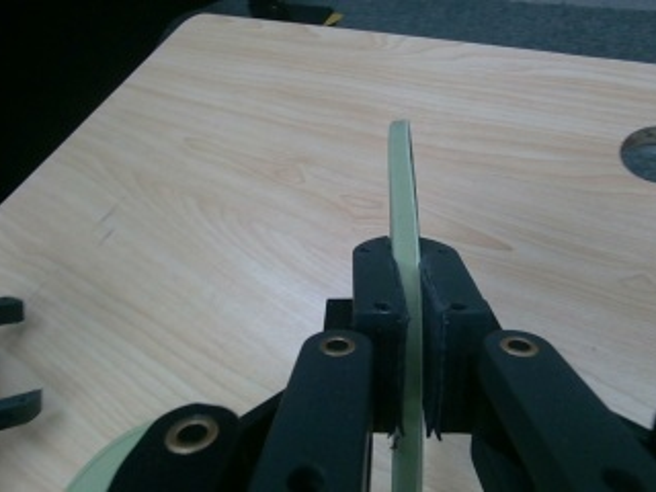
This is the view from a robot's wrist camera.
the spot at pixel (601, 304) depth (from camera) (cm) = 24.1
depth of the spot at pixel (363, 285) (cm) = 8.7
Euclidean distance the spot at pixel (363, 285) to the spot at pixel (181, 93) (cm) = 46.8
camera depth of the spot at pixel (83, 454) (cm) = 30.2
the spot at pixel (181, 93) depth (from camera) (cm) = 49.0
straight-line distance the spot at pixel (83, 454) to the spot at pixel (322, 199) (cm) = 23.6
extra depth of the spot at pixel (160, 195) over the spot at pixel (564, 183) (cm) = 12.5
